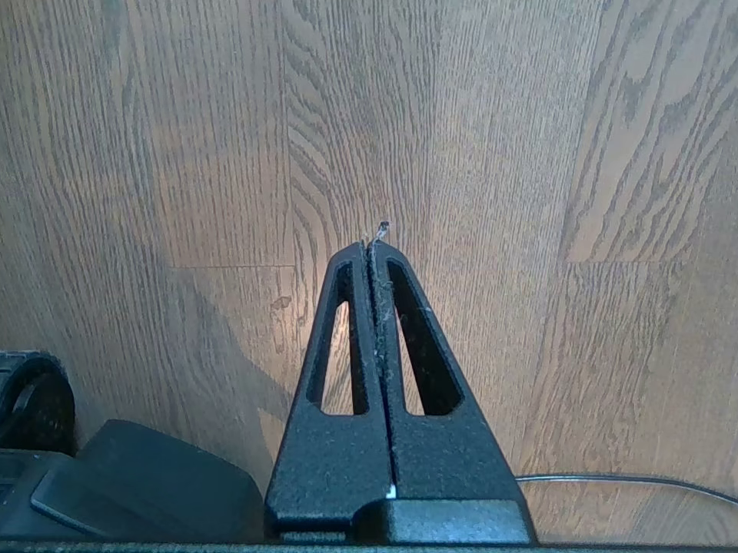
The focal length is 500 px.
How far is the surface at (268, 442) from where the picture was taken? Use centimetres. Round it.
56 cm
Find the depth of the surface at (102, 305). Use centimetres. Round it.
48 cm
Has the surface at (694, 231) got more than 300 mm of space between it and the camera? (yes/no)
yes
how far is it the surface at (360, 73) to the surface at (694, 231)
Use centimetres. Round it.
33 cm
